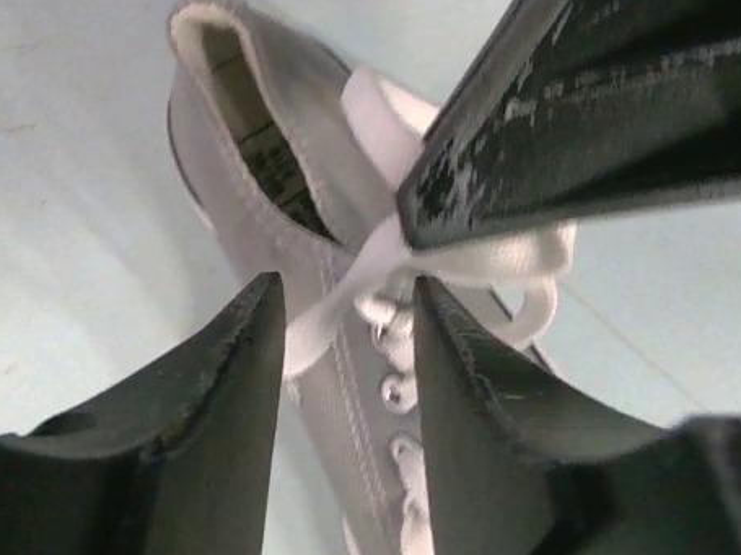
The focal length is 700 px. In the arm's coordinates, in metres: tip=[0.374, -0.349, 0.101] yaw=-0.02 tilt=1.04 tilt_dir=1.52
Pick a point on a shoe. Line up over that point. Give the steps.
Shoe: pixel (292, 163)
Going straight down, the gripper lands at: (334, 294)
Error right in the image ≈ -0.012 m
Error up in the image ≈ 0.036 m
Image right, in the arm's axes = (cos(yaw), sin(yaw)) = (cos(-0.02), sin(-0.02)) = (1.000, -0.020)
Image up, in the arm's axes = (-sin(yaw), cos(yaw)) = (0.020, 1.000)
Move = error right * image right + error up * image up = -0.012 * (1.000, -0.020) + 0.036 * (0.020, 1.000) = (-0.011, 0.036) m
Goal = tip + move = (0.374, -0.349) + (-0.011, 0.036) = (0.363, -0.313) m
Length of the move = sqrt((-0.011)^2 + 0.036^2) = 0.038 m
Lined up already (within 0.02 m)? 0.038 >= 0.02, so no
